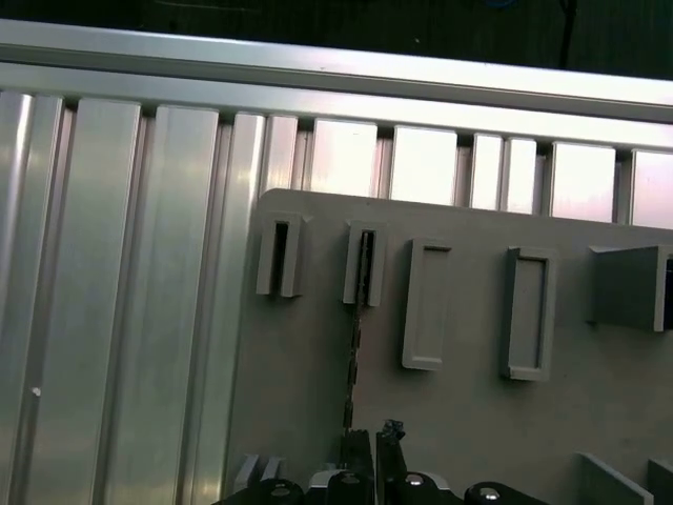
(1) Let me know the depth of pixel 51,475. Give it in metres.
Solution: ~0.197 m.
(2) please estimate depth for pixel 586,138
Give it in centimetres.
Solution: ~20.5 cm.
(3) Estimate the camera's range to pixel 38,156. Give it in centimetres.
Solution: ~20.1 cm.
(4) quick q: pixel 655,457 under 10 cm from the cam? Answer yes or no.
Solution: No.
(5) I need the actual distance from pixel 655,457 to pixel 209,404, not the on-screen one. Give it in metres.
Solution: ~0.211 m.
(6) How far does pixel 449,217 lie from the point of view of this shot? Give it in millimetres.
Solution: ~197 mm.
